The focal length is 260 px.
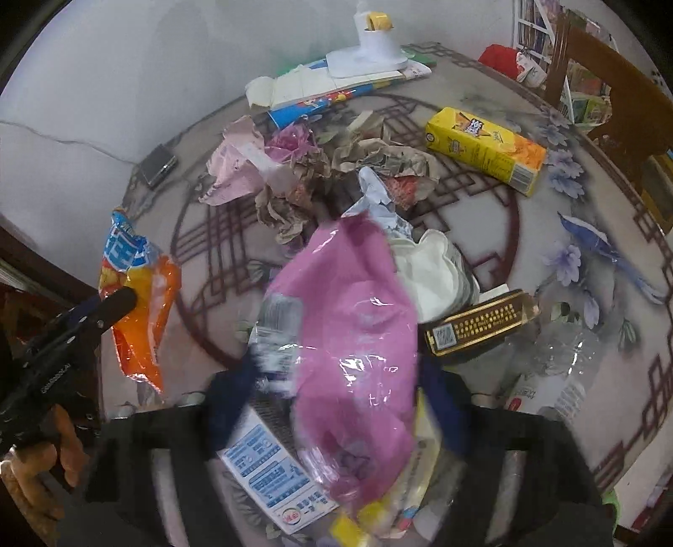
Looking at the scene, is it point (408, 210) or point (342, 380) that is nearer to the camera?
point (342, 380)

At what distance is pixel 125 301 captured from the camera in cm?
13.6

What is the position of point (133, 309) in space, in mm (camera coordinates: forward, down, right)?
(145, 19, -148)

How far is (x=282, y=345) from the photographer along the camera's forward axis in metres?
0.111

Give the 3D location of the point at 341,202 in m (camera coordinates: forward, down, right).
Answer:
(0.253, -0.082, 0.004)

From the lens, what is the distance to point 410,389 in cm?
9.9

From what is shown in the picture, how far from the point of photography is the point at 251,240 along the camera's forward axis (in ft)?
0.862

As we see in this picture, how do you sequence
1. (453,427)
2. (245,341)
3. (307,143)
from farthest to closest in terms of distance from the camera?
(307,143) > (245,341) > (453,427)

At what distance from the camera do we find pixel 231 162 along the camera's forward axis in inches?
7.15

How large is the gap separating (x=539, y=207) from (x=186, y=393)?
40.6 cm

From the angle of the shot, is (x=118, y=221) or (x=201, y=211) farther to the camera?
(x=201, y=211)

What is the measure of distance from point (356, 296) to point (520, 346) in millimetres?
149

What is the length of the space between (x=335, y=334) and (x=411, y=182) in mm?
147

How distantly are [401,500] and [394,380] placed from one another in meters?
0.102

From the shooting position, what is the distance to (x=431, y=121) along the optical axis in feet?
0.756

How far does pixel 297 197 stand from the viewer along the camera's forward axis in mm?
209

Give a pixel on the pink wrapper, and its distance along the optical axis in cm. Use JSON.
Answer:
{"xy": [353, 319], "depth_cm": 11.2}

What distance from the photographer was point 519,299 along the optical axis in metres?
0.131
